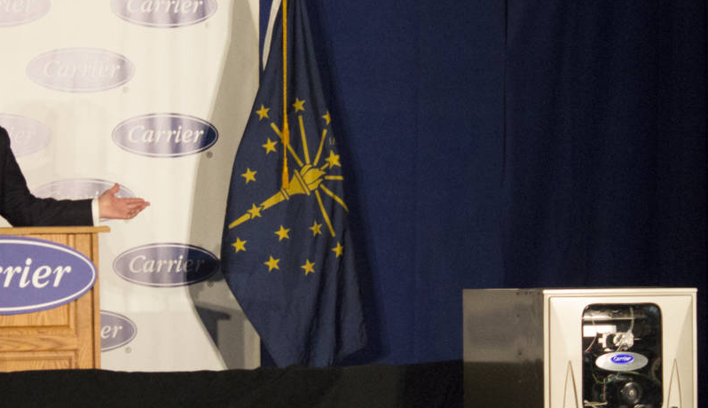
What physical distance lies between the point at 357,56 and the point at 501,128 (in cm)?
92

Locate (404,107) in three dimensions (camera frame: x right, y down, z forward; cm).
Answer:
(27, -51, 1513)

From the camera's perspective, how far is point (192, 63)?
48.4 ft

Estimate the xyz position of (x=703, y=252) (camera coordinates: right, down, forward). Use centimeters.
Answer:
(187, 26, 1534)

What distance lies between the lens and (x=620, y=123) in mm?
15408

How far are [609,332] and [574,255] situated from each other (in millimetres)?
5150

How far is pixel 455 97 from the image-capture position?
15246 millimetres

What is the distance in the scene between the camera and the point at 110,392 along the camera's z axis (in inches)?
399

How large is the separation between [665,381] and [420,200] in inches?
200

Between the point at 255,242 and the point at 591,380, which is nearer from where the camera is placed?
the point at 591,380

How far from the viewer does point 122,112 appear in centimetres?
1454

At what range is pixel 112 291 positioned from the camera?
47.4 ft

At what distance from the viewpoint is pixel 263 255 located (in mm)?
13866

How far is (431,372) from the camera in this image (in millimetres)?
11300

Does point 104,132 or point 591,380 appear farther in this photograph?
point 104,132

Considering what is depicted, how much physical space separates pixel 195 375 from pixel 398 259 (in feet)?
15.0

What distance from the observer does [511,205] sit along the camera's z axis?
15219 millimetres

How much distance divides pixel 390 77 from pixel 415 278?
1074 millimetres

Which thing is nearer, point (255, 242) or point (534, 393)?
point (534, 393)

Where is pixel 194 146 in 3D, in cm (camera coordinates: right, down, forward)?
(-82, -30, 1470)

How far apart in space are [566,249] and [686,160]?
80 cm
